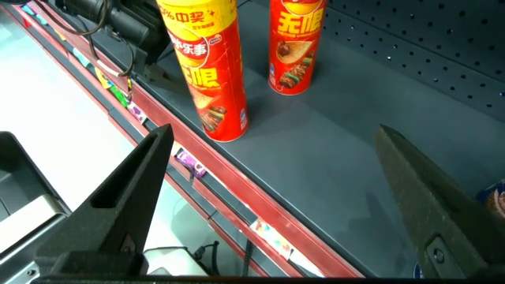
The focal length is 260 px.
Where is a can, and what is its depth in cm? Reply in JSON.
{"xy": [297, 15], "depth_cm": 28.0}
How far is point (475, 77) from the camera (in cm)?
35.0
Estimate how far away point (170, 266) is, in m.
0.896
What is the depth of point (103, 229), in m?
0.069
